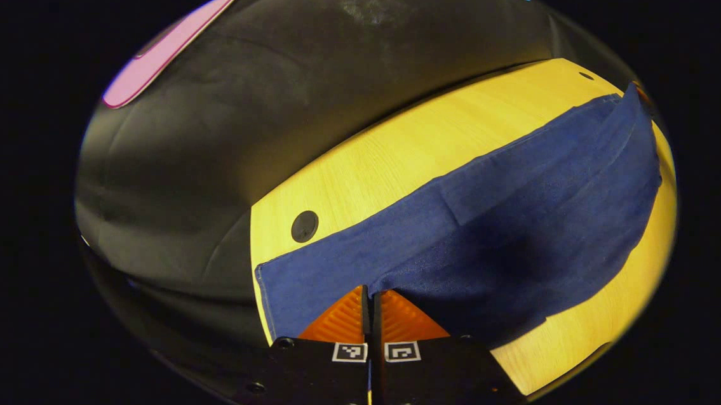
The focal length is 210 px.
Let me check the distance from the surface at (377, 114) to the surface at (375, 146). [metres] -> 0.07
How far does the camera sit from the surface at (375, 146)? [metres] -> 0.33
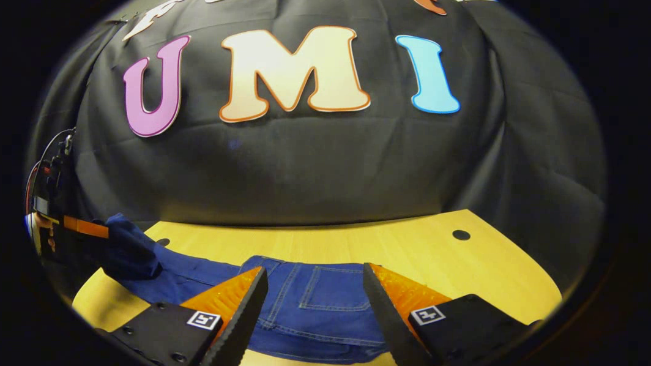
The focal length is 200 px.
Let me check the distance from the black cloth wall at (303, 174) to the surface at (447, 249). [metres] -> 0.42
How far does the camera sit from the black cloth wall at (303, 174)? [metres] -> 0.46
